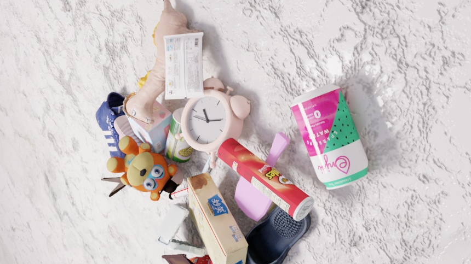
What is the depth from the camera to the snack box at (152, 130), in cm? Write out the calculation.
Edges: (155, 100), (162, 153)
Physical span across the line of sight ≈ 12.8 cm
Span in the image = √((162 − 155)² + (153 − 100)²) = 53 px
Focal length ≈ 500 px
Depth = focal length × physical span / span in the image = 500 × 12.8 / 53 = 120.8 cm
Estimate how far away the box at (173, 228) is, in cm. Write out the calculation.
Edges: (181, 205), (181, 252)
Physical span across the line of sight ≈ 11.9 cm
Span in the image = 252 − 205 = 47 px
Depth = focal length × physical span / span in the image = 500 × 11.9 / 47 = 126.6 cm
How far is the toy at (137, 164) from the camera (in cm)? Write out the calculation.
Edges: (102, 179), (181, 179)
Physical span across the line of sight ≈ 19.0 cm
Span in the image = 181 − 102 = 79 px
Depth = focal length × physical span / span in the image = 500 × 19.0 / 79 = 120.3 cm
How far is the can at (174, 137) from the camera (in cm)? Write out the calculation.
Edges: (183, 107), (177, 162)
Physical span across the line of sight ≈ 13.0 cm
Span in the image = √((183 − 177)² + (162 − 107)²) = 55 px
Depth = focal length × physical span / span in the image = 500 × 13.0 / 55 = 118.2 cm
